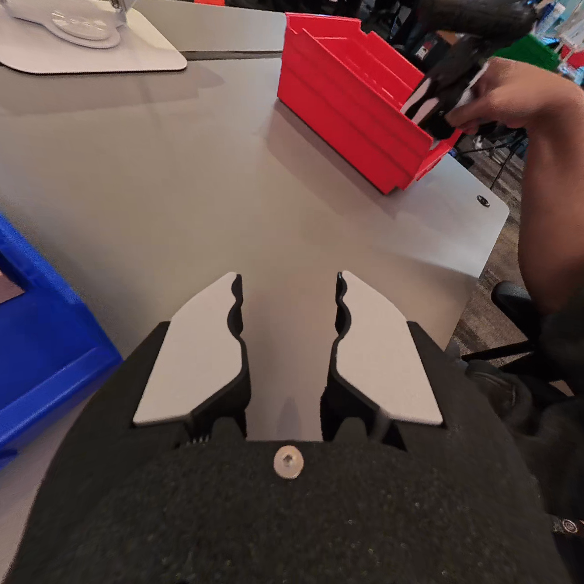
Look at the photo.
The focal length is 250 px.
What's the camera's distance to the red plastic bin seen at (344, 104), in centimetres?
36.3 centimetres
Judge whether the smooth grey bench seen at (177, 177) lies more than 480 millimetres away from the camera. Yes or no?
No
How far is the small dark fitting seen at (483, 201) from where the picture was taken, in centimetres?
53.7 centimetres
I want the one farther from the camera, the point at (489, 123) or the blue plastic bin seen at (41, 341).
The point at (489, 123)
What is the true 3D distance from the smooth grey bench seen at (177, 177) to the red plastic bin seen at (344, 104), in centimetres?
26.8 centimetres
